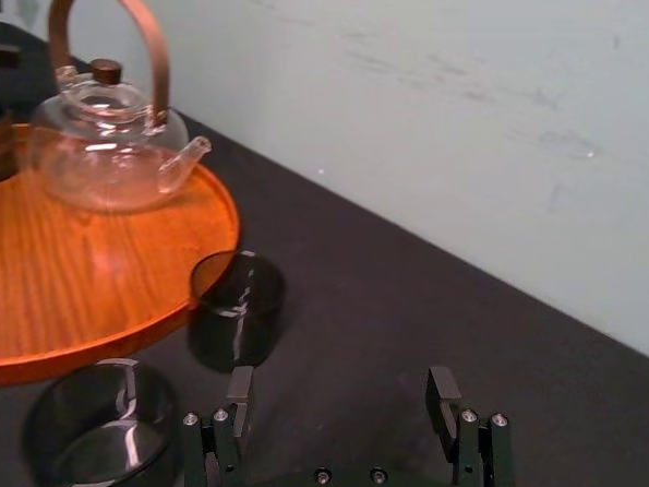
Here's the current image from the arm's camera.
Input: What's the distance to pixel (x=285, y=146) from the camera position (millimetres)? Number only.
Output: 573
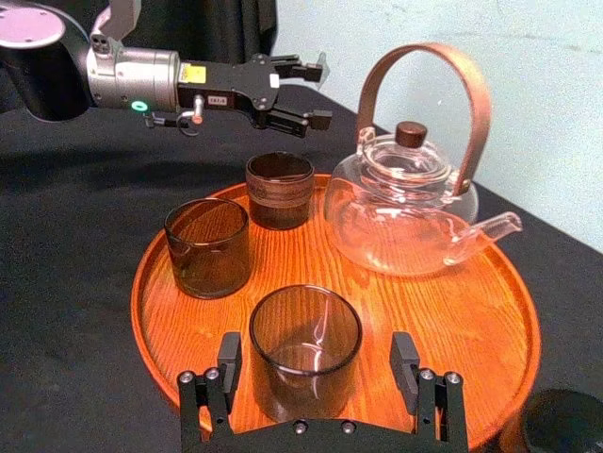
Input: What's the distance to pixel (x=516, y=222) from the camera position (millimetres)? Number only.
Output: 272
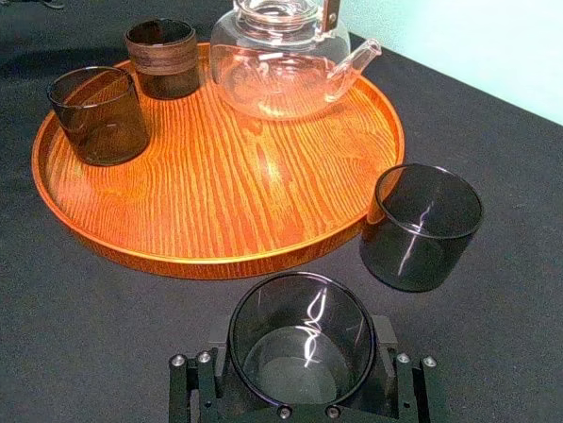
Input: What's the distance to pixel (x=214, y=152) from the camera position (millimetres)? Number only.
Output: 339
